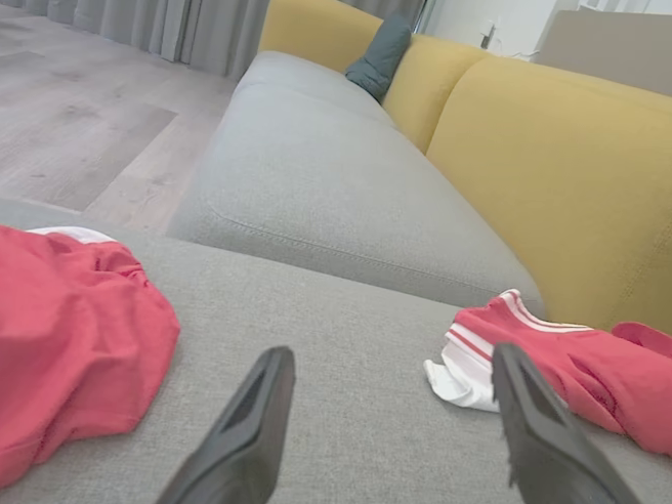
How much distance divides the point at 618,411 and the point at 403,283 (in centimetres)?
36.2

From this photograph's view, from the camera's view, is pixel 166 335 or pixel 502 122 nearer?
pixel 166 335

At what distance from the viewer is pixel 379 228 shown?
0.713 m

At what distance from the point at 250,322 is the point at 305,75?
1831 mm

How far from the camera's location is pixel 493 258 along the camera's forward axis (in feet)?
2.518

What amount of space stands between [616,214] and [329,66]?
229.3cm

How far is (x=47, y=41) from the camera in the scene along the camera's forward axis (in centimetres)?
282.2

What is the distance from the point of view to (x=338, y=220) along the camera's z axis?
0.695 meters

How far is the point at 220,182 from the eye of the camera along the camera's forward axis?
2.344ft

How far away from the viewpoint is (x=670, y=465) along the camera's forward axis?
336 mm

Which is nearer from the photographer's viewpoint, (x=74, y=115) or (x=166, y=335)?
(x=166, y=335)

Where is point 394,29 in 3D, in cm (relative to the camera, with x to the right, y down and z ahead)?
(27.5, -101.0, 240.2)

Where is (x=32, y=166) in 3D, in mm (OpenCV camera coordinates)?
(-773, -214, 1385)

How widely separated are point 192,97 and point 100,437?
272.0cm

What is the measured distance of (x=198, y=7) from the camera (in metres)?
3.507

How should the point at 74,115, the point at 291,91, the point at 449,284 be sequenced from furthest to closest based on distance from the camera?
the point at 74,115 → the point at 291,91 → the point at 449,284

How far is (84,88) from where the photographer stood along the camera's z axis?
2240mm

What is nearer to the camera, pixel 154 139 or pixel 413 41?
pixel 154 139

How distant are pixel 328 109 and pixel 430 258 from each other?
2.831 feet

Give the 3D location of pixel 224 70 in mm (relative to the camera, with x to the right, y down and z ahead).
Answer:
(-740, -1219, 3659)

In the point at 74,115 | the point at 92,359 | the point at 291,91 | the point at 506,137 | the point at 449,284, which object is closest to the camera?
the point at 92,359

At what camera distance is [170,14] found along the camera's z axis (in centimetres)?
344.5

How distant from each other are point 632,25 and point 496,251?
0.973 meters
